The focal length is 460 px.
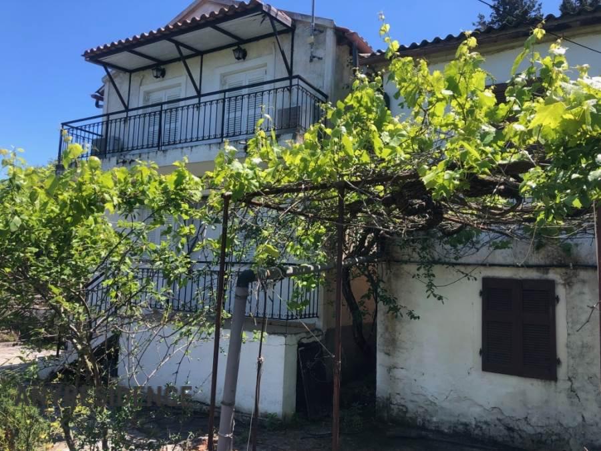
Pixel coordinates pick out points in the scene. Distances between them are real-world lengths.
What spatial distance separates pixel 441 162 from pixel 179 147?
7.32 m

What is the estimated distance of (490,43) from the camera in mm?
7031

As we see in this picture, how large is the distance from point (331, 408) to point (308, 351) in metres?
0.99

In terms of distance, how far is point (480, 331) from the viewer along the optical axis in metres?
6.08

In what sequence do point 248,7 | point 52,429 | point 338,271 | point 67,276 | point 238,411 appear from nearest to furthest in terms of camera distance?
point 338,271 < point 67,276 < point 52,429 < point 238,411 < point 248,7

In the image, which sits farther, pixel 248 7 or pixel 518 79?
pixel 248 7

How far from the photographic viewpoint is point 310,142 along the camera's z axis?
9.53 ft

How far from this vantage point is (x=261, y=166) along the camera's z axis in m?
3.62

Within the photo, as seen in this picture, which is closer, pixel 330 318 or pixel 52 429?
pixel 52 429

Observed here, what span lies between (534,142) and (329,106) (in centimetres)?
152

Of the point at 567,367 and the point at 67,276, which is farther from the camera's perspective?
the point at 567,367

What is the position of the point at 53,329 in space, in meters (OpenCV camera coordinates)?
(-2.20, 0.92, 4.10)

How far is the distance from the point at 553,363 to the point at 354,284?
397cm

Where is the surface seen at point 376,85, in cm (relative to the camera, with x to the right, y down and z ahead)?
(50, -93, 303)

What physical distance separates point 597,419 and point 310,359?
3.73 m

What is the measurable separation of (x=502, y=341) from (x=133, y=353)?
4.50 metres

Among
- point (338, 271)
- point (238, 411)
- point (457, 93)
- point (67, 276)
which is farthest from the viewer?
point (238, 411)

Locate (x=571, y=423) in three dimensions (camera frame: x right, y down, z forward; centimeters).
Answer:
(322, 236, 545)

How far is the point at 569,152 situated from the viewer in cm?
199

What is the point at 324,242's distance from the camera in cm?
513

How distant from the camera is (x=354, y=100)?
9.70ft

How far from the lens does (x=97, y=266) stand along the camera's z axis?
3.99 metres

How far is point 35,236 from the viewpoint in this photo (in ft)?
11.9
